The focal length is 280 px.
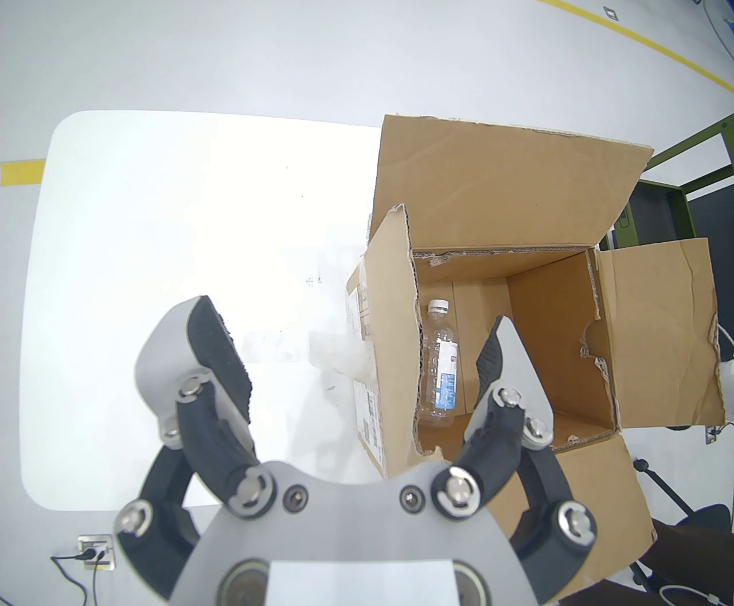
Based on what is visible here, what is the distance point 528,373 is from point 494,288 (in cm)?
43.1

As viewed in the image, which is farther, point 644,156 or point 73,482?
point 73,482

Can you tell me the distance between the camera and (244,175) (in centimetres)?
42.6

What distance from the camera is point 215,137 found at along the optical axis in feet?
1.392

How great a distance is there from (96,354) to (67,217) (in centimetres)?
20.6

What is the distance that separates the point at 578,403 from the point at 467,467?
1.361 ft

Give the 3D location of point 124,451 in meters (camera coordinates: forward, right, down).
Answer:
(0.350, -0.316, 0.197)

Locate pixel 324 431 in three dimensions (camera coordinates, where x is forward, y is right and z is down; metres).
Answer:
(0.403, -0.049, 0.185)

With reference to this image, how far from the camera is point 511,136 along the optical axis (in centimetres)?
23.1

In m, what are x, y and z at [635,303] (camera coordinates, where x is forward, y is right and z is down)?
(0.320, 0.347, -0.003)

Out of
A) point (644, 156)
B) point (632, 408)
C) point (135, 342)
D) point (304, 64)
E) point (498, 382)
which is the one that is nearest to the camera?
point (498, 382)

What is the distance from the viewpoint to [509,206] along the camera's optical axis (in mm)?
278

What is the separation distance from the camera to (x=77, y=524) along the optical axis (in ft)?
2.518

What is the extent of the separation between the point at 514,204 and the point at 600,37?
2723 millimetres

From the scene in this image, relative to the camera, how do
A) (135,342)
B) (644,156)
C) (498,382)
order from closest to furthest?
(498,382)
(644,156)
(135,342)

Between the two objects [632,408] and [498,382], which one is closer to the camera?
[498,382]

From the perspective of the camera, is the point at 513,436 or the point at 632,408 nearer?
the point at 513,436

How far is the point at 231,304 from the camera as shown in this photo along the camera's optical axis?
0.400 metres

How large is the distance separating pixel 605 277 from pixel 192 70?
1508mm

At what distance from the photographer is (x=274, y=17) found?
113.1cm

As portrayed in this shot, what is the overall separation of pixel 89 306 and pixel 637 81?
3.136 metres

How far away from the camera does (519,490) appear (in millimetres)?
270

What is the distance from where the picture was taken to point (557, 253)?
34.5 cm
